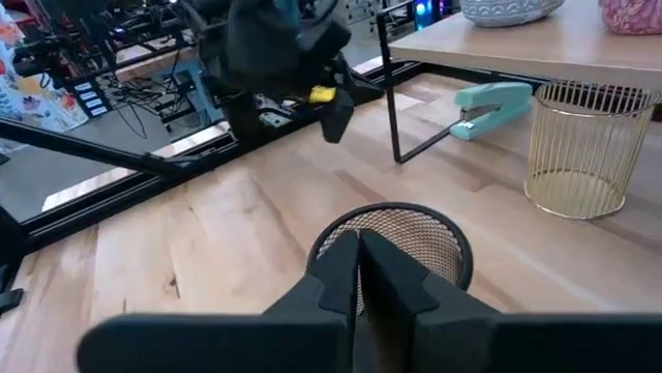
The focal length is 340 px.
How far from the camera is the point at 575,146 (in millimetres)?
269

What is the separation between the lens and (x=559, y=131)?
27.2 cm

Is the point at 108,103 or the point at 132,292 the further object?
the point at 108,103

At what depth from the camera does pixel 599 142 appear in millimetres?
259

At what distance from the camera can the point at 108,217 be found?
0.494 m

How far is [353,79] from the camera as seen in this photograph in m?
0.432

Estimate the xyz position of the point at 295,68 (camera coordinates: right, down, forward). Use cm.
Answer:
(-4.0, -13.3, 37.9)

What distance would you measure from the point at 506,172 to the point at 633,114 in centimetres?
14.3

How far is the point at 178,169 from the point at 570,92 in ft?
1.677

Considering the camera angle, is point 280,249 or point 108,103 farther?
point 108,103

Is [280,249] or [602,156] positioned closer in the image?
[602,156]

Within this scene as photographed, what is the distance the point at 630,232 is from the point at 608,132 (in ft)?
0.308

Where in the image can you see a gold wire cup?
(584, 148)

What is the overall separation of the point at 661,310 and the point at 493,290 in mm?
103

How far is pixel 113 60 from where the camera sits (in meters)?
1.655

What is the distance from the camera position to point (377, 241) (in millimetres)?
93

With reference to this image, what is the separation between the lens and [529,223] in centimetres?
31.1

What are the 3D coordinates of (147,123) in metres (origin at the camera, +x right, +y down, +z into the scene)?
(-1.405, -0.478, 2.553)
